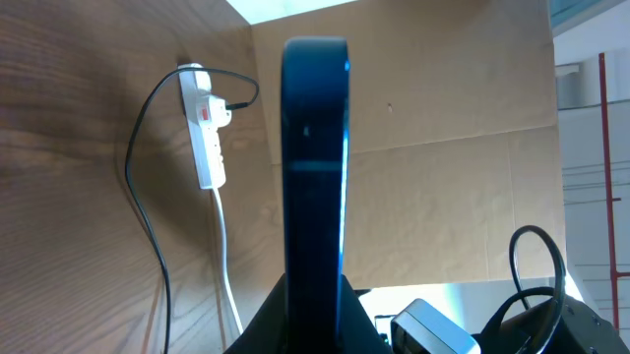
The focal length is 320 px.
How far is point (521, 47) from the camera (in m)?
0.798
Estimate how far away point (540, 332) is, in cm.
20.6
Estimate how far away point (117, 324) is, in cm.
33.4
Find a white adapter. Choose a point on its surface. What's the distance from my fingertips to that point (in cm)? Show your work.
Where the fingertips would meet: pixel (314, 290), depth ≈ 9.5 cm
White adapter: pixel (209, 116), depth ≈ 49.8 cm
Forward = object depth − fingertip depth = 49.8 − 9.5 = 40.3 cm
Right of the fingertips ≈ -16.8 cm
Down from the fingertips ≈ -12.8 cm
Distance = √(forward² + right² + down²) = √(40.3² + (-16.8)² + (-12.8)²) = 45.5 cm
